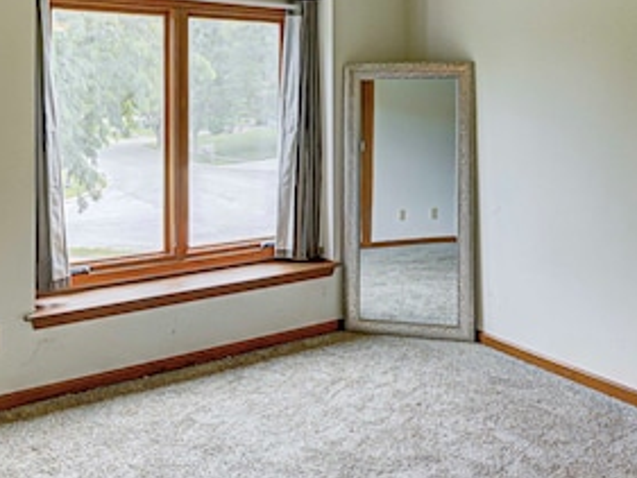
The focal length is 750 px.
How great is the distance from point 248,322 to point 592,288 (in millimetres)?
1868

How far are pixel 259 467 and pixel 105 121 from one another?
2.04 meters

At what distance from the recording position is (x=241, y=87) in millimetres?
4475

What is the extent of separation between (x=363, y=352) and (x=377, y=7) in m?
2.09

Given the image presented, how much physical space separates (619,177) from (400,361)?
1518 millimetres

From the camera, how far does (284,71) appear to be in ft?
14.8

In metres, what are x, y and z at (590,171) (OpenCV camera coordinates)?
(1.33, -0.34, 3.57)

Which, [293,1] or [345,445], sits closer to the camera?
[345,445]

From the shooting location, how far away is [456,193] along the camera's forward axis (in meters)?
4.35

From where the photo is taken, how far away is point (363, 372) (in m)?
3.96

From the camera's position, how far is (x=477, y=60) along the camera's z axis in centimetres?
418

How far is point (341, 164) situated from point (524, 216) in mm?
1167

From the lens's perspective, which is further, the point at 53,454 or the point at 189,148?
the point at 189,148

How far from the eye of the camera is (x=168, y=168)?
429 centimetres

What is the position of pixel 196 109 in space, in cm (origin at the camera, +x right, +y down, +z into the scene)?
(-71, -76, 433)

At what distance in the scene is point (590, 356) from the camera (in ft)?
12.2

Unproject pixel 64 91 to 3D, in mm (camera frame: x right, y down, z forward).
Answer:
(-1311, -774, 3875)

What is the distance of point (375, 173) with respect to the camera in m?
4.53

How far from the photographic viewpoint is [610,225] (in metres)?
3.51

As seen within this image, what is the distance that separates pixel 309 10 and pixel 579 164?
1.89 meters

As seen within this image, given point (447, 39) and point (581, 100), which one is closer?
point (581, 100)
